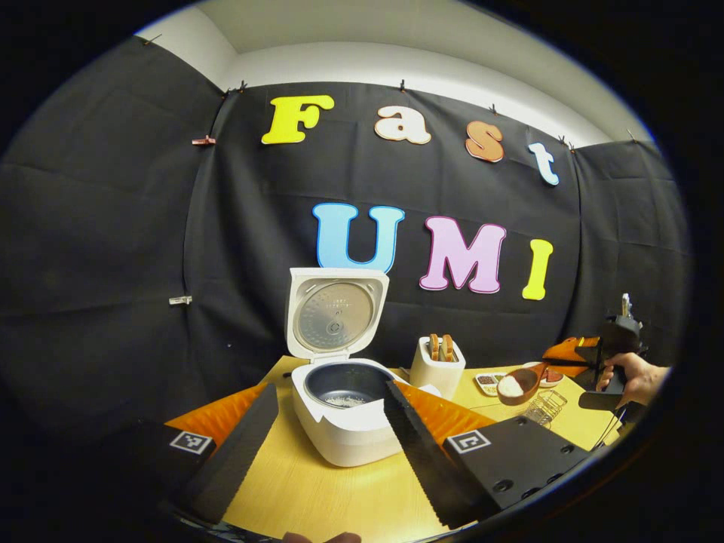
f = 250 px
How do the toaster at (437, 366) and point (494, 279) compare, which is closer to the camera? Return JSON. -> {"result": "toaster at (437, 366)"}
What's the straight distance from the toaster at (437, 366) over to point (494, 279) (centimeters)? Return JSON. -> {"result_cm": 48.4}
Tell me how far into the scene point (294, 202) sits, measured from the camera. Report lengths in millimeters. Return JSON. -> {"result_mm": 838}
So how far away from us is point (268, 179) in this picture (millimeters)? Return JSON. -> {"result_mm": 822}
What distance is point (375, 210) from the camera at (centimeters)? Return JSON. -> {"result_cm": 85.4}
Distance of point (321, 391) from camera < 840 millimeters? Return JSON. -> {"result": true}
